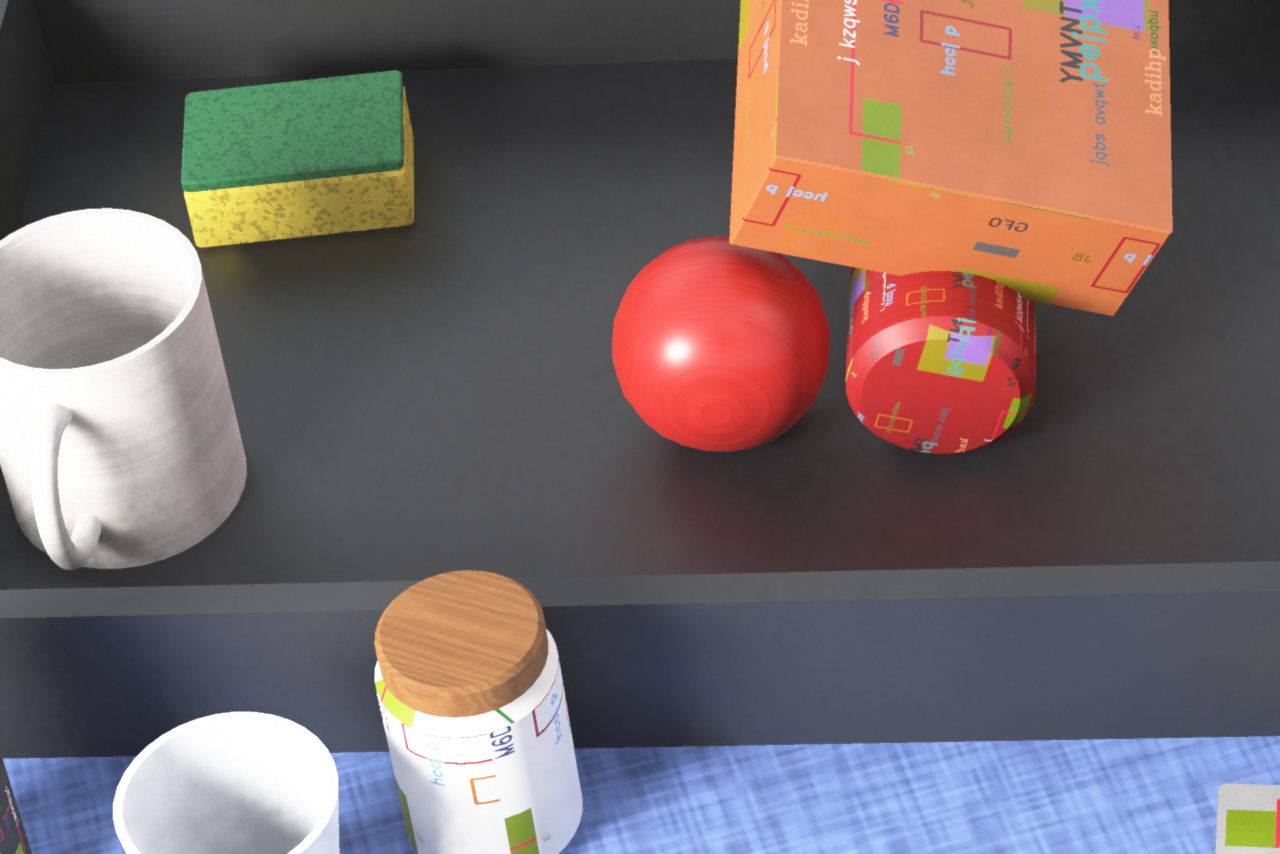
Input: Checking: how far is the mug near (122, 421) from my camera right now? Tell me briefly.
Output: Estimated at 1.56 meters.
Input: The surface at (532, 477) to the surface at (984, 25), how far? Tell me briefly.
Output: About 0.24 meters apart.
Input: Distance of the surface at (984, 25) from the lens? Tell me briefly.
Output: 1.57 meters.
Input: Please report the distance between the lens and the jar near (476, 718). Tell me briefly.
Output: Roughly 1.42 meters from the viewpoint.
Input: Check whether the sponge near (298, 159) lies at a greater depth than the surface at (706, 621).
Output: Yes.
